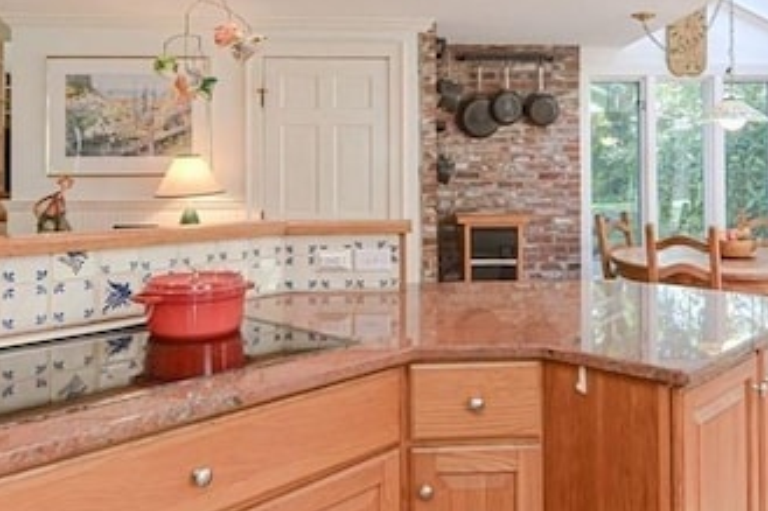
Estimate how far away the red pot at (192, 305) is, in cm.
156.2
